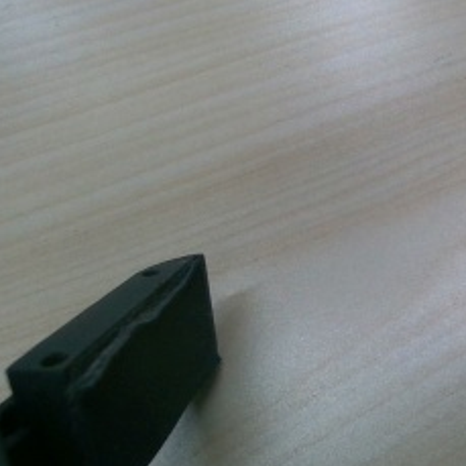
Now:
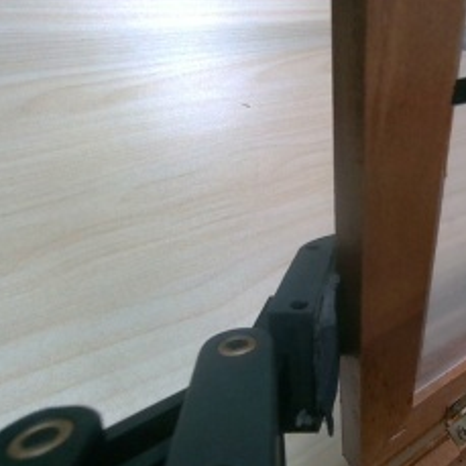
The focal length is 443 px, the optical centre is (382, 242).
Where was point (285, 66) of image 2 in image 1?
out of view
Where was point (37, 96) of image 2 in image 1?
out of view
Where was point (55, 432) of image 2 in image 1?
on the gripper
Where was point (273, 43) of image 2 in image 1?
out of view
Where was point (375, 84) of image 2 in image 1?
moved
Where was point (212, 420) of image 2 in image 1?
on the gripper
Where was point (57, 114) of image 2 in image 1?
out of view
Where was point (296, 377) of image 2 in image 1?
on the gripper
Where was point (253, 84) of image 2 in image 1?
out of view
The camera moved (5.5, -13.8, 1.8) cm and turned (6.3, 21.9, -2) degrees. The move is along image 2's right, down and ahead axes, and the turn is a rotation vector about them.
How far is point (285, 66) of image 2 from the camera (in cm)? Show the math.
Match in image 1: out of view, so can't triangulate
Depth ≈ 28.4 cm
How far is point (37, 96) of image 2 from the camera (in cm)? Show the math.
Match in image 1: out of view, so can't triangulate
Depth ≈ 20.8 cm
